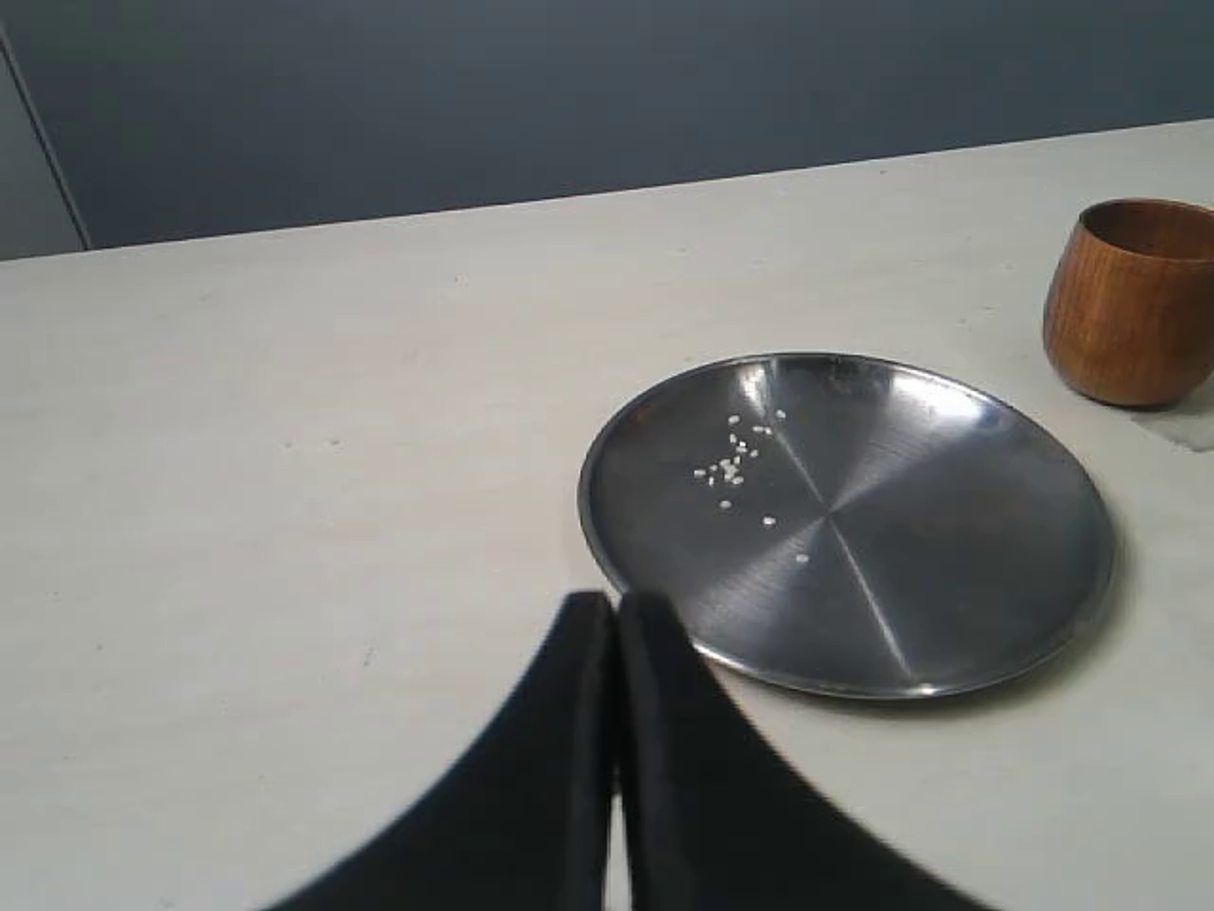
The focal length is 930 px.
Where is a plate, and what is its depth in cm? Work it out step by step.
Pixel: (858, 526)
Opposite edges: (582, 469), (1109, 582)
Apparent span = √((1109 - 582)² + (582 - 469)²) = 539 px
Physical span ≈ 19.9 cm
Depth = focal length × physical span / apparent span = 930 × 19.9 / 539 = 34.3 cm
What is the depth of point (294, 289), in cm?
57.0
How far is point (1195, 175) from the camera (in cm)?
64.1
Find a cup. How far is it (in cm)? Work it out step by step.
Pixel: (1127, 336)
Opposite edges: (1128, 200), (1128, 405)
Apparent span = 405 - 200 = 205 px
Physical span ≈ 9.5 cm
Depth = focal length × physical span / apparent span = 930 × 9.5 / 205 = 43.1 cm
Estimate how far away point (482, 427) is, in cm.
44.3
